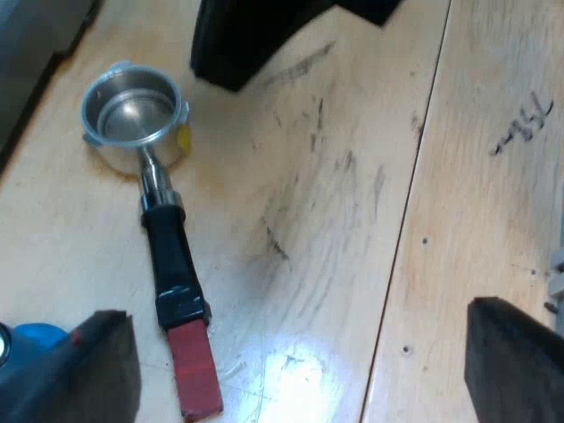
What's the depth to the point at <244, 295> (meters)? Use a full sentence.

The range from the camera to the point at <244, 295> is 0.318 meters.

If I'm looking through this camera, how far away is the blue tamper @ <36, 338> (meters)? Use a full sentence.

From where the picture was taken, the blue tamper @ <36, 338> is about 0.280 meters away.

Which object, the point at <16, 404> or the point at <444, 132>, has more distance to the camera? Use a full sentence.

Given the point at <16, 404> and the point at <444, 132>, the farther one from the lens is the point at <444, 132>.

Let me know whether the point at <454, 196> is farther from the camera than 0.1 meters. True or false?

true

